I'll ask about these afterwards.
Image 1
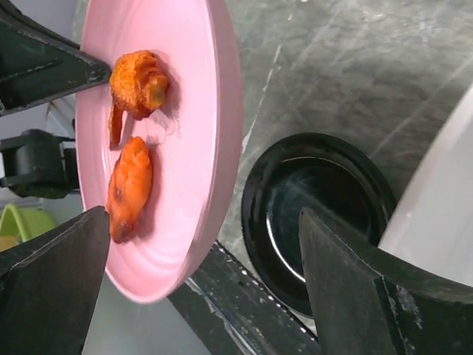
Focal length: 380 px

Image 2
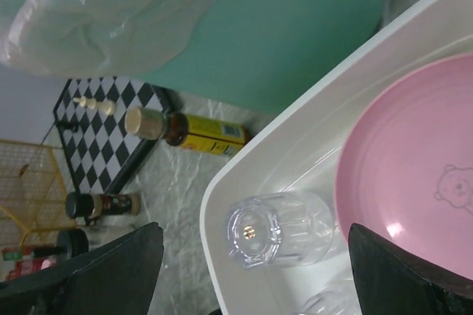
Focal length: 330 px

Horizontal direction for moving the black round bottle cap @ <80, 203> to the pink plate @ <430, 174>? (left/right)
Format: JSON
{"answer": "right"}
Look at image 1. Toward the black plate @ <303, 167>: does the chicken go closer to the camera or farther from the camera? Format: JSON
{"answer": "farther"}
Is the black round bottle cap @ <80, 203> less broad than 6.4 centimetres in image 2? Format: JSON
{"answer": true}
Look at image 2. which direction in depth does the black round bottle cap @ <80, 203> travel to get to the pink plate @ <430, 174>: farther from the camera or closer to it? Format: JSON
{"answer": "closer"}
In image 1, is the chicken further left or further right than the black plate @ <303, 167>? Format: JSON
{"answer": "left"}
